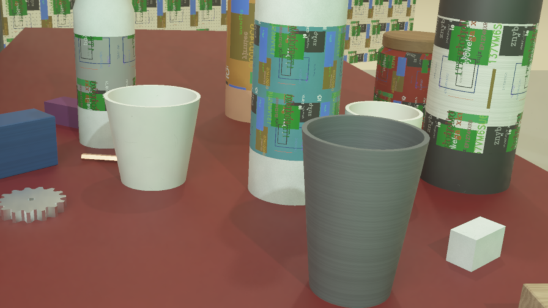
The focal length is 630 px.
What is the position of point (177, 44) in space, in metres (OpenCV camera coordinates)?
(-0.200, -0.227, 1.304)

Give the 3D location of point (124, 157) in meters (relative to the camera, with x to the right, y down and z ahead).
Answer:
(-0.128, 0.003, 0.539)

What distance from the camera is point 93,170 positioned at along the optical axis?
0.586m

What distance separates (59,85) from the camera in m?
0.904

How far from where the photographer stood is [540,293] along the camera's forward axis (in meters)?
0.352

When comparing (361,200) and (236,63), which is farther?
(236,63)

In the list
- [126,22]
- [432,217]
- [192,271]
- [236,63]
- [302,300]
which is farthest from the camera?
[236,63]

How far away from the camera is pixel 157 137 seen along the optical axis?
1.720ft

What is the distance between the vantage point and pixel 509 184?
60.2 centimetres

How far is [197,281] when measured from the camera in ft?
1.332

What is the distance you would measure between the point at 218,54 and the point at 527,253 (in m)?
0.855

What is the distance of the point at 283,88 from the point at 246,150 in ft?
0.574

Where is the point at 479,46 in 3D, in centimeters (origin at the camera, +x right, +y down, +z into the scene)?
(17.6, -9.2, 53.7)

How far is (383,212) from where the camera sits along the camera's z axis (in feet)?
1.176

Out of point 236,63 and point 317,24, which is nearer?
point 317,24

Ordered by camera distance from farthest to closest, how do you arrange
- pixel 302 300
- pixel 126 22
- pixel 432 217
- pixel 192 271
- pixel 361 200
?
1. pixel 126 22
2. pixel 432 217
3. pixel 192 271
4. pixel 302 300
5. pixel 361 200

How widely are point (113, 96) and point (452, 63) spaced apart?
0.302 meters

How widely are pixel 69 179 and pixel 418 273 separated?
0.318m

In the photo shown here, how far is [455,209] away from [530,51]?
15.4 cm

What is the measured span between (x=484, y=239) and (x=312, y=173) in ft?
0.490

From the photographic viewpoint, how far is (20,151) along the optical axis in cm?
56.3

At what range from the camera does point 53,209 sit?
484 mm

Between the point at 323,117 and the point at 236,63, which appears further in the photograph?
the point at 236,63
